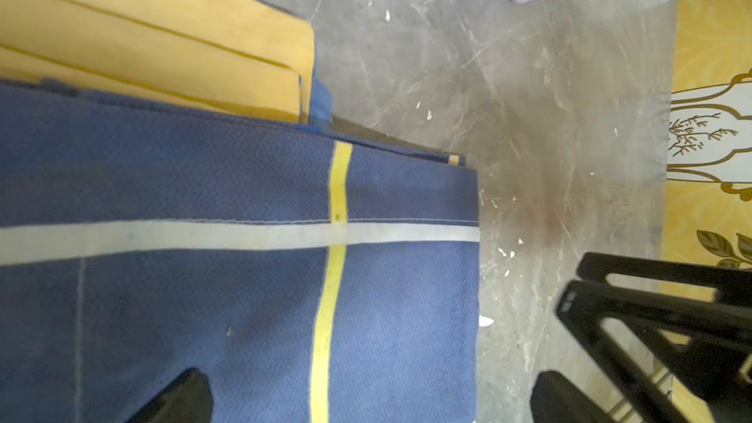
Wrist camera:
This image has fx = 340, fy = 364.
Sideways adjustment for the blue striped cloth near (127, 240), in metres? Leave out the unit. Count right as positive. -0.068
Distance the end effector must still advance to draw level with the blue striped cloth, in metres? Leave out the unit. 0.019
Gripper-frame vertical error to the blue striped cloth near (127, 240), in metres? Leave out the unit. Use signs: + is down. -0.034
